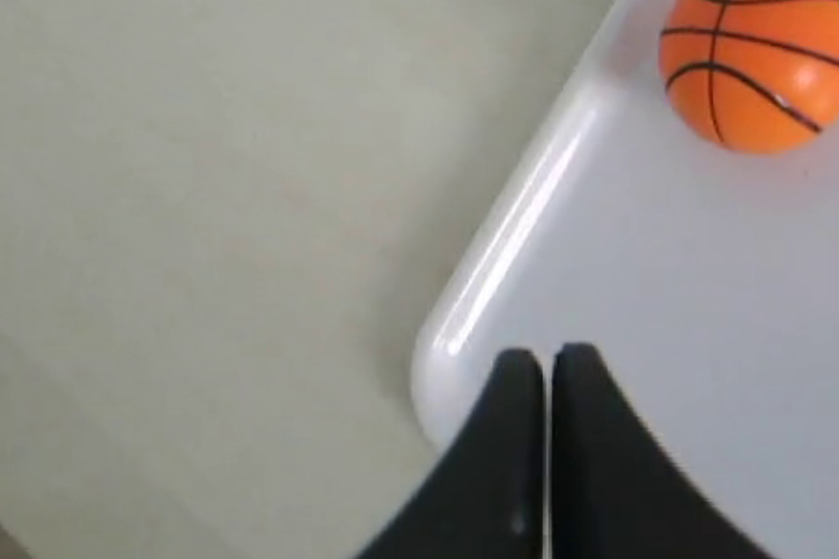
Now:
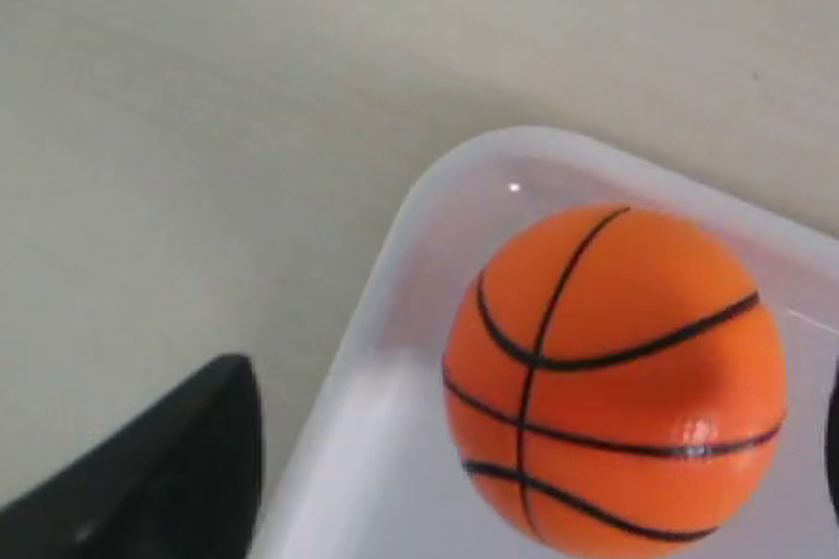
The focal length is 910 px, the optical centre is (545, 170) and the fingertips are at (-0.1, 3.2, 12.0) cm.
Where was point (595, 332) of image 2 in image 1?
out of view
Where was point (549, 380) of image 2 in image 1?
[734, 9]
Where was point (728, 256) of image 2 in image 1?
out of view
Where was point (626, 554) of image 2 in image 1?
[767, 142]
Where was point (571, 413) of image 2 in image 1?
[744, 26]
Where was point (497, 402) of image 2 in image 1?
[701, 25]
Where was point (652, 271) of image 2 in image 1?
out of view
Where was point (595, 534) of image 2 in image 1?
[749, 101]
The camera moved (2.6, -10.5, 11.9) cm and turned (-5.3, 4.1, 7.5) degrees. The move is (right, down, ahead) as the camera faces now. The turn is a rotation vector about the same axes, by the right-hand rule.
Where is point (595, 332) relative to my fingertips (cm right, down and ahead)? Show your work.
Same point in image 1: out of view, so can't triangulate
Depth by eye ≈ 13.6 cm
Right of the camera = (x − centre x) × depth ÷ focal length = (595 − 545) × 13.6 ÷ 910 = 0.7 cm
Down from the camera = (y − centre y) × depth ÷ focal length = (332 − 170) × 13.6 ÷ 910 = 2.4 cm
Offset = (right, down, depth) − fingertips = (0.7, 2.4, 13.6) − (-0.1, 3.2, 12.0) = (0.8, -0.8, 1.6) cm
Would the fingertips close on that exact spot? no
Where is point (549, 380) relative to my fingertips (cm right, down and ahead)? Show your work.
Same point in image 1: (734, 9)
Lens distortion: small
With the camera's turn undone = (734, 9) rotated by (5.3, -4.1, -7.5) degrees = (642, -96)
Disparity in y = -96 − 380 = -476 px
Pixels from centre = -96 − 170 = -266 px
Depth = (focal length × move down − pixels from centre × move ahead) ÷ disparity = (910 × (-10.5) − (-266) × 11.9) ÷ (-476) = (-9555 − (-3165.4)) ÷ (-476) = -6389.6 ÷ (-476) = 13.4 cm
Right of the camera = (x − centre x) × depth ÷ focal length = (549 − 545) × 13.4 ÷ 910 = 0.1 cm
Down from the camera = (y − centre y) × depth ÷ focal length = (380 − 170) × 13.4 ÷ 910 = 3.1 cm
Offset = (right, down, depth) − fingertips = (0.1, 3.1, 13.4) − (-0.1, 3.2, 12.0) = (0.2, -0.1, 1.4) cm
Would the fingertips close on that exact spot? maybe
